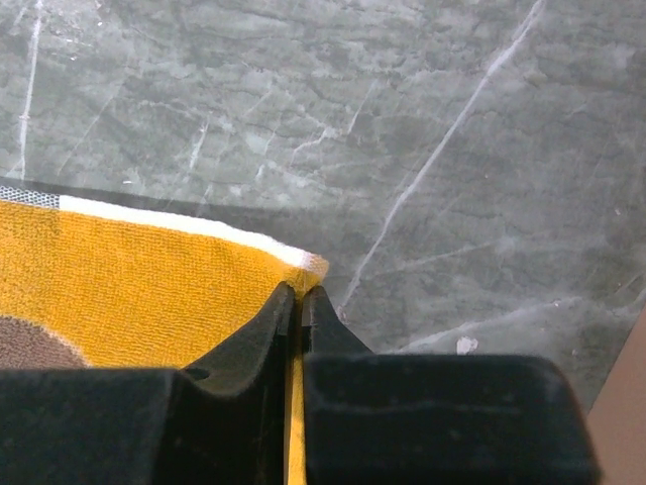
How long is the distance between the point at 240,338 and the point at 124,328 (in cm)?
8.6

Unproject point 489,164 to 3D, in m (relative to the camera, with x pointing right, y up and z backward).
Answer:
(0.061, 0.029, -0.161)

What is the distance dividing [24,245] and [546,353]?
199 mm

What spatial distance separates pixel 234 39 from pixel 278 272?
0.09 m

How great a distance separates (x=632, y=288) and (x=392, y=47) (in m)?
0.13

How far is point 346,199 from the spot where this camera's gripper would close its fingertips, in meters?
0.04

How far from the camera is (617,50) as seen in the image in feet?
0.52

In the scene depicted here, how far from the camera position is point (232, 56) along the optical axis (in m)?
0.16

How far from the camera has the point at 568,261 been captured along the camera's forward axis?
0.17 metres

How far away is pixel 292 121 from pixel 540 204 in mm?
97

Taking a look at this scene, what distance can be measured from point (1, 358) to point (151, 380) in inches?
6.69

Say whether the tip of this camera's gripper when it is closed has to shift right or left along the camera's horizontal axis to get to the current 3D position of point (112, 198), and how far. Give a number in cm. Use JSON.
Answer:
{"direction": "left", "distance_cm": 7.1}

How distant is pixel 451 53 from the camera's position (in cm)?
15.8

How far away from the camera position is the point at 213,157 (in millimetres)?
160

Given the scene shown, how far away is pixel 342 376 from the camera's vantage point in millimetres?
33

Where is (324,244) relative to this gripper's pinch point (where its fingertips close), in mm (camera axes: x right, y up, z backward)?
(7, 17, -14)

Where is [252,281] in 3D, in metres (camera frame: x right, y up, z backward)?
(-0.025, -0.014, -0.154)

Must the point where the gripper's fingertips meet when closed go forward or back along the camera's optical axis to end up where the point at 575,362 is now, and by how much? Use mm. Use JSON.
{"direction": "forward", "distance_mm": 19}

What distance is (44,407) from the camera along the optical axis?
0.03 metres

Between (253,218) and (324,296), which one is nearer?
(324,296)

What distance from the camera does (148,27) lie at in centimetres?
15.6

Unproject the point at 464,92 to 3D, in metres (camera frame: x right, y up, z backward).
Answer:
(0.052, 0.055, -0.159)

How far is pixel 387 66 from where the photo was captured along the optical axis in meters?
0.16

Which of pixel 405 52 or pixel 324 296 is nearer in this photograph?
pixel 324 296

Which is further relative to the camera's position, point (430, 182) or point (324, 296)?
point (430, 182)
